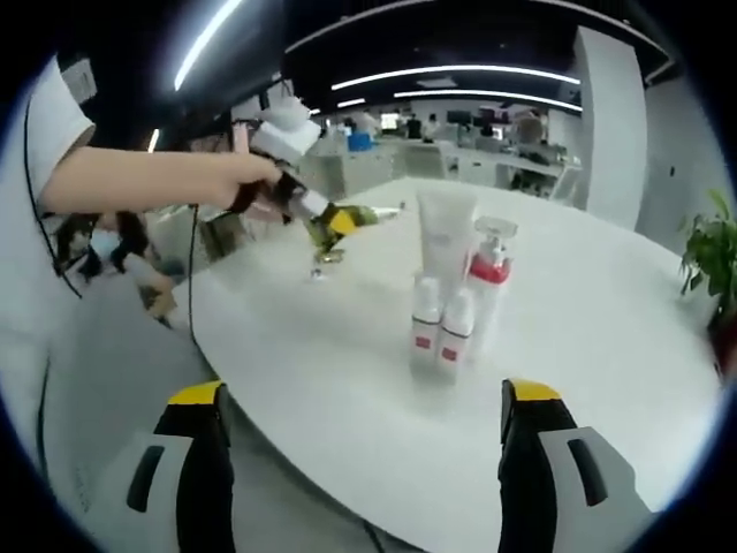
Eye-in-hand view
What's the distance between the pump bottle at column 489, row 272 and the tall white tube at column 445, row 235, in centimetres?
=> about 5.7cm
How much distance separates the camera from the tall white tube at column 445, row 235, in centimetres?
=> about 22.7cm
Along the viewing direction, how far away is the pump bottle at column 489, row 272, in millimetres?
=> about 204mm
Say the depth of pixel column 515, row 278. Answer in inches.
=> about 15.5in
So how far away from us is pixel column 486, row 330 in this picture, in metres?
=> about 0.235m
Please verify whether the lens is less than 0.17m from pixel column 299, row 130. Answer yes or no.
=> no
